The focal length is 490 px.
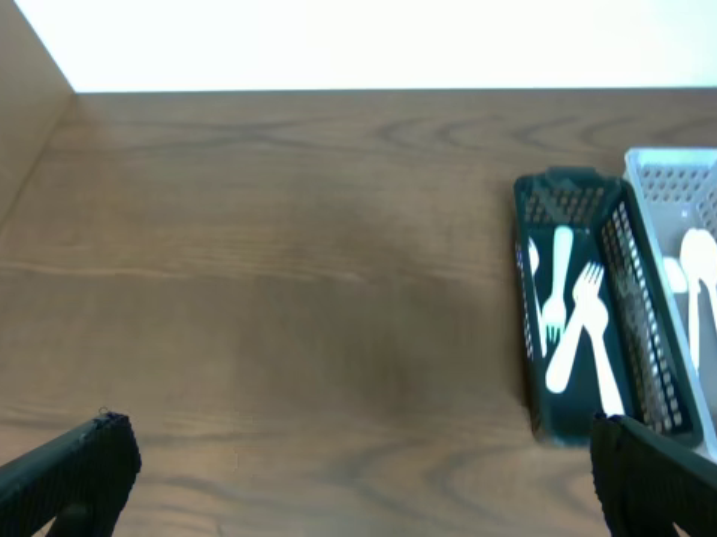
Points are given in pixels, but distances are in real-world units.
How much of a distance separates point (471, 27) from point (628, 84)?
0.263 meters

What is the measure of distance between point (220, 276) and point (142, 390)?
0.516ft

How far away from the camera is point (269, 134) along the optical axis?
2.378ft

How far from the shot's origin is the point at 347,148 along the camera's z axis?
2.297ft

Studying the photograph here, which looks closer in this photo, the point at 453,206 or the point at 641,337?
the point at 641,337

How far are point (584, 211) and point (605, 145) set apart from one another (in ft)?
0.533

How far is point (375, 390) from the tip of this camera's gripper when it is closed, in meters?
0.433

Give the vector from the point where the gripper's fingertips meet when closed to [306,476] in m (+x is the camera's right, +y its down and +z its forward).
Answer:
(-0.050, 0.171, 0.381)

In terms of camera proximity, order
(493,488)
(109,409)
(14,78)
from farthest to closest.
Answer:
(14,78), (109,409), (493,488)

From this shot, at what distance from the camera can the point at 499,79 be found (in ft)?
2.414

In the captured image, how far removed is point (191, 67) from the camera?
0.752 m

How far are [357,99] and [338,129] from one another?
0.070 m

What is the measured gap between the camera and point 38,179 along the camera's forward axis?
0.710 metres

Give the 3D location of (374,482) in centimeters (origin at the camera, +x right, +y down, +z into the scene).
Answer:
(1.5, 20.8, 47.0)

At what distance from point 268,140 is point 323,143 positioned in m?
0.084

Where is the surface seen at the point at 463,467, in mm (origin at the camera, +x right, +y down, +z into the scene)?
(103, 194, 471)

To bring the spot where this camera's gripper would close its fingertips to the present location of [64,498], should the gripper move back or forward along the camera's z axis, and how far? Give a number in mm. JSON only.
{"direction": "back", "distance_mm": 18}

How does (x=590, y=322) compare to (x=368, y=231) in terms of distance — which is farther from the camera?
(x=368, y=231)

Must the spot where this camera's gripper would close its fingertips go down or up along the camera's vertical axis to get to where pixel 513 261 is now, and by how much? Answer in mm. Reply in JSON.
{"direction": "up", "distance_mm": 42}

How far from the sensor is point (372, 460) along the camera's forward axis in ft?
1.576

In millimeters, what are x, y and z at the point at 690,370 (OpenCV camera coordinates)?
(287, 88, 416)

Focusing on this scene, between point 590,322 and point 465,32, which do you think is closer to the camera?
point 590,322

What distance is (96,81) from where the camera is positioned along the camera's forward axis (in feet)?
2.575

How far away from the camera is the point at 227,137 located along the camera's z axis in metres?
0.728

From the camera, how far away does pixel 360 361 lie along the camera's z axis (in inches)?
21.01

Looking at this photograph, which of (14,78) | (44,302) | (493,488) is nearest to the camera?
(493,488)

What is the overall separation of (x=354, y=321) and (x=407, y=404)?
112mm
